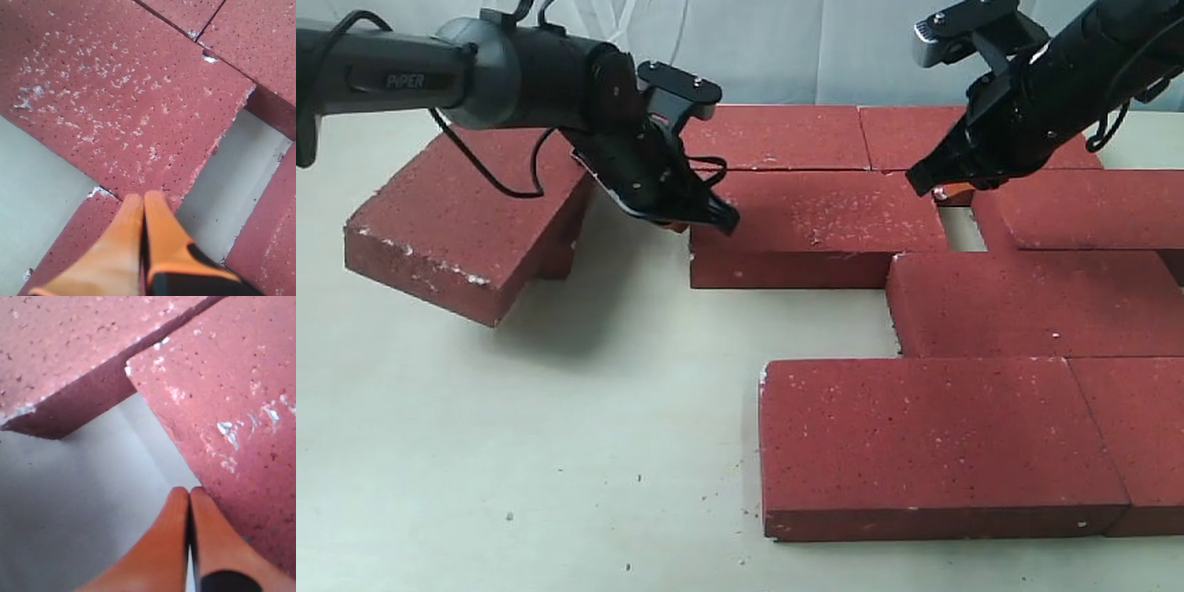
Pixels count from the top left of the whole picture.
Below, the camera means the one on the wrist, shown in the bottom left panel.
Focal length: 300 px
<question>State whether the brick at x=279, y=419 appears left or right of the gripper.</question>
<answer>right</answer>
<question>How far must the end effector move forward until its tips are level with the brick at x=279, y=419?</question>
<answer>0.2 inches</answer>
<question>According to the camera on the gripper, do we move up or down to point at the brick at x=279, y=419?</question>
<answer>up</answer>
